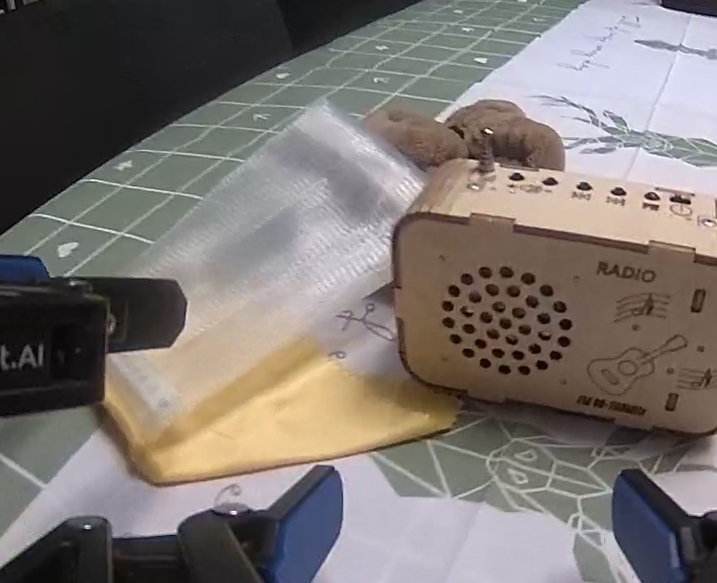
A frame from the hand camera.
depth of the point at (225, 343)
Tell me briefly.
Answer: Roughly 9.1 inches.
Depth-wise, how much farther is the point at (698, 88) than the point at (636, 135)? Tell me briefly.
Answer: Just about 3.2 inches.
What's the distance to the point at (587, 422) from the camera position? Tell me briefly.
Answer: 8.3 inches.
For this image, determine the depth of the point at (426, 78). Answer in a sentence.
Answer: It's about 20.8 inches away.
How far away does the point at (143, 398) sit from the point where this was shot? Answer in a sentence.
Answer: Its depth is about 8.4 inches.
